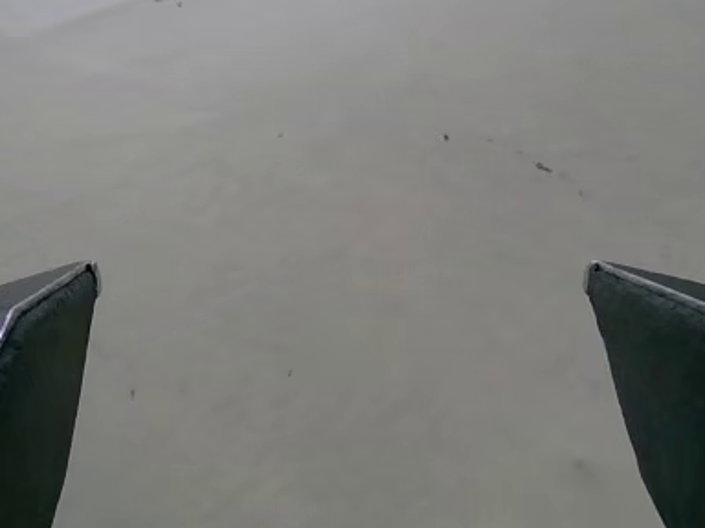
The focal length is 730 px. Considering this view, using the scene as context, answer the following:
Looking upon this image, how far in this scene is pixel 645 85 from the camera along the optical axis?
0.964 feet

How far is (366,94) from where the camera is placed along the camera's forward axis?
0.258 metres

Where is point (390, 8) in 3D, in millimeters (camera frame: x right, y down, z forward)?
(15, -107, 301)

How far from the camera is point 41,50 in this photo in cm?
24.4

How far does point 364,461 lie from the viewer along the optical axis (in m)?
0.168

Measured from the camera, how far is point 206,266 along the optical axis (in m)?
0.194

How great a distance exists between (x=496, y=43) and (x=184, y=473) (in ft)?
0.708

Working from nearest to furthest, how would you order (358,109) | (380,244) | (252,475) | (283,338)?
(252,475)
(283,338)
(380,244)
(358,109)

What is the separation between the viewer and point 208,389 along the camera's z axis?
17.1 centimetres

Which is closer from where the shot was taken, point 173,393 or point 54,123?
point 173,393

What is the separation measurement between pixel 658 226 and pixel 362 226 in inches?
3.90

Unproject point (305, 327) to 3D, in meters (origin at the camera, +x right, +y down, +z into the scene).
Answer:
(-0.012, 0.016, 0.188)

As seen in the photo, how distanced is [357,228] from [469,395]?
0.193 ft

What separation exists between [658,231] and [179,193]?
152 millimetres

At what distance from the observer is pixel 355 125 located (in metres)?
0.246

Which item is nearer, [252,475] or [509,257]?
[252,475]

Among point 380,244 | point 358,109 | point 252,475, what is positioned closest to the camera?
point 252,475

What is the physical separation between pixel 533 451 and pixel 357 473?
45mm

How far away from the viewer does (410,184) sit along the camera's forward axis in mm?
231

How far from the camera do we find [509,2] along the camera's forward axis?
12.60 inches

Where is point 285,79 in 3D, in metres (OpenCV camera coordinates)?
(-0.024, -0.066, 0.256)
